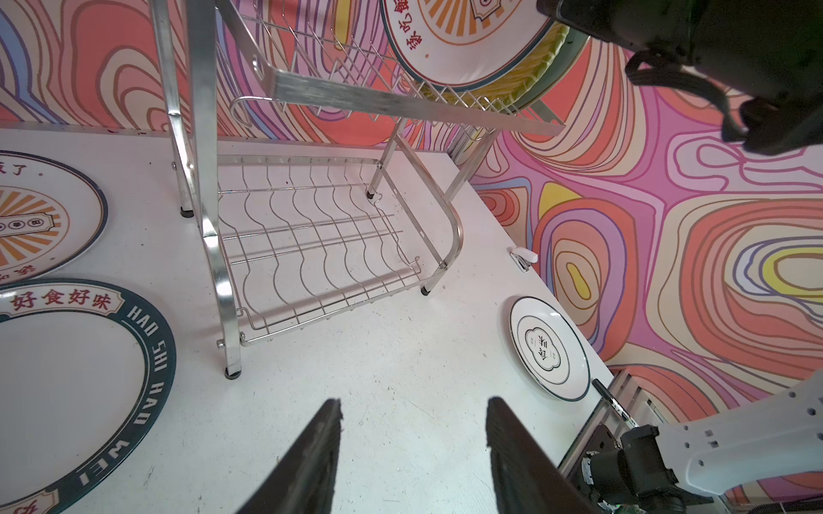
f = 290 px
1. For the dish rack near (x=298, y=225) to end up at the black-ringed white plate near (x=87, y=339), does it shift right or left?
left
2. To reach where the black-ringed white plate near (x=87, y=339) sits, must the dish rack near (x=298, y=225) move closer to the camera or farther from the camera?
closer
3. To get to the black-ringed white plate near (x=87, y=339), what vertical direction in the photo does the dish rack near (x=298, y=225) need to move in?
down
